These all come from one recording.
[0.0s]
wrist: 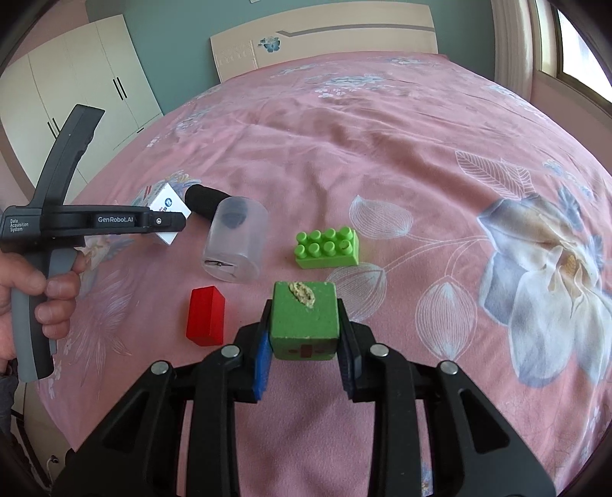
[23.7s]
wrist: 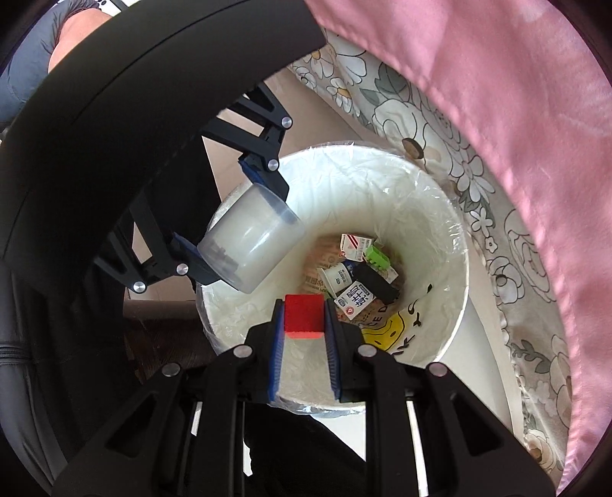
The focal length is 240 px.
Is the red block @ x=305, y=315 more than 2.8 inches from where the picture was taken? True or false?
true

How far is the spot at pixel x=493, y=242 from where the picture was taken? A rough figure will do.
roughly 6 inches

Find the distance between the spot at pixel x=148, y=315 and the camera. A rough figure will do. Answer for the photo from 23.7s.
roughly 13 inches

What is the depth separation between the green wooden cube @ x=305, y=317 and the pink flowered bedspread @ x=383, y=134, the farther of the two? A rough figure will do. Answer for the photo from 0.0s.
roughly 7 inches

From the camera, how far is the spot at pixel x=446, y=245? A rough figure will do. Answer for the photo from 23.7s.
roughly 7 inches

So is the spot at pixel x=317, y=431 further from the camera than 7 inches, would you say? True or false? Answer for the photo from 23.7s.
true

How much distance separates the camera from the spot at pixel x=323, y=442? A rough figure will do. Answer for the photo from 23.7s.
roughly 8 inches

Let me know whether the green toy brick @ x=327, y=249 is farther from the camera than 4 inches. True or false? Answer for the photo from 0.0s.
true

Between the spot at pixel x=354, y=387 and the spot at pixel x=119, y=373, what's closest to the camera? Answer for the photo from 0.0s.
the spot at pixel x=354, y=387

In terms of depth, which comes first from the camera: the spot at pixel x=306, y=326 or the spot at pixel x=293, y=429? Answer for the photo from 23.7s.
the spot at pixel x=306, y=326

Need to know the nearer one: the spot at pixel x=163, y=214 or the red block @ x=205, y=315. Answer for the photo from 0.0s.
the red block @ x=205, y=315

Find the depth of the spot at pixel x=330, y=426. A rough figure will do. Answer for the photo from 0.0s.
roughly 4 inches

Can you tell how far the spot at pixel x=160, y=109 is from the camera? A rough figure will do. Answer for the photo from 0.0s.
roughly 74 inches

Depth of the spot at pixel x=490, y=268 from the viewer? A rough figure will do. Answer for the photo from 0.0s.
roughly 5 inches

